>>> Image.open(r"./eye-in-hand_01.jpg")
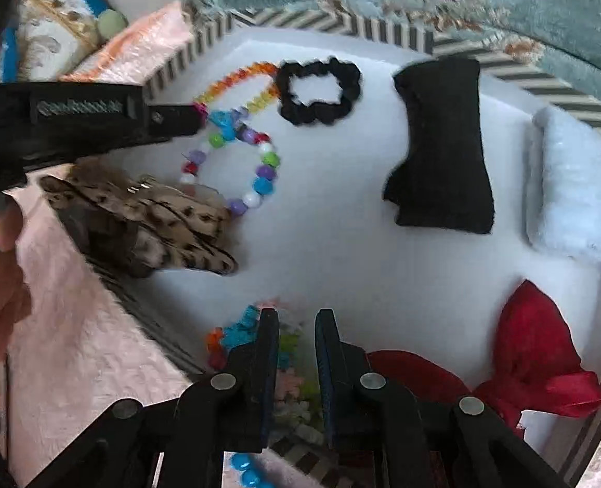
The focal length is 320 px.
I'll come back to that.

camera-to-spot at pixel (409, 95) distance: 164 mm
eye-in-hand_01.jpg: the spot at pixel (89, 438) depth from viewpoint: 48 mm
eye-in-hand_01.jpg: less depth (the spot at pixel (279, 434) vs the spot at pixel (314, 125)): the spot at pixel (279, 434)
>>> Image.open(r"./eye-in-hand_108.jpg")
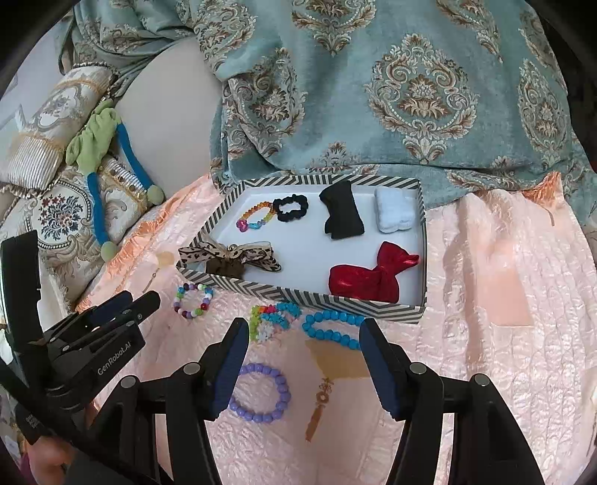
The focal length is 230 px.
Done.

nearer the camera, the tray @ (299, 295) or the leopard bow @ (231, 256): the tray
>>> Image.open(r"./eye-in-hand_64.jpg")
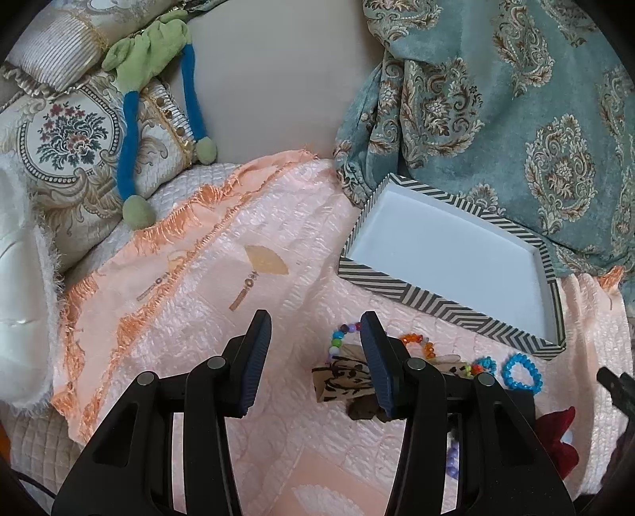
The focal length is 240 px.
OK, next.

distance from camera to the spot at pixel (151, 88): 415 mm
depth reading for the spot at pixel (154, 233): 320 mm
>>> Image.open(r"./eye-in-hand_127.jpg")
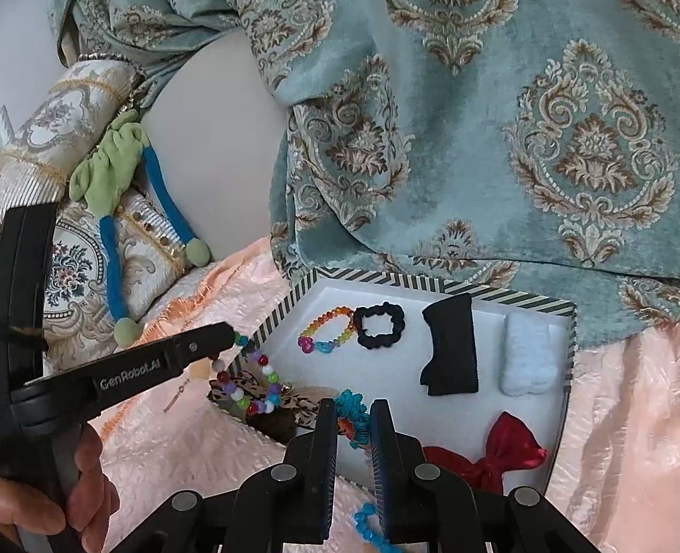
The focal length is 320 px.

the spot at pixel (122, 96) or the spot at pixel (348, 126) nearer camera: the spot at pixel (348, 126)
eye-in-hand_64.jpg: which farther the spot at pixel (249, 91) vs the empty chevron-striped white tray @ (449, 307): the spot at pixel (249, 91)
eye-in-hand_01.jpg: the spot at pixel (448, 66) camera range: 146 mm
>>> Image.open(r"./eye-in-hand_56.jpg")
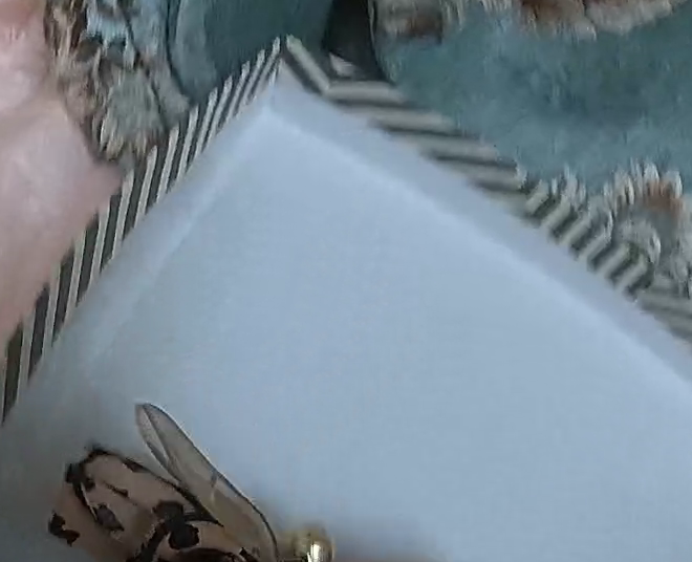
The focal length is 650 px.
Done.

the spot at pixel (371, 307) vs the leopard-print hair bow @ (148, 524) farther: the spot at pixel (371, 307)
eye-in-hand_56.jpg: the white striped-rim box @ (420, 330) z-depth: 227 mm
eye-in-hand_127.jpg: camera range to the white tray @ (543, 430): 202 mm
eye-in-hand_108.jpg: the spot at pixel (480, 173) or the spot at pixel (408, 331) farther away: the spot at pixel (480, 173)
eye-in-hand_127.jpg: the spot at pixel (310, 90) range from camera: 374 mm
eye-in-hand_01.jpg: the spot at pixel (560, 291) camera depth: 114 mm
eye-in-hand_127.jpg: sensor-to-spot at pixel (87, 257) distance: 606 mm
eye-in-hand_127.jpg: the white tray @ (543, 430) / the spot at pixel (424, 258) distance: 255 mm
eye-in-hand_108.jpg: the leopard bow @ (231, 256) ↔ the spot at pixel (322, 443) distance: 239 mm
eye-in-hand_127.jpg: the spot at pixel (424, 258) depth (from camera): 405 mm
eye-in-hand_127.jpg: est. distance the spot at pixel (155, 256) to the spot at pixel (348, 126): 581 mm
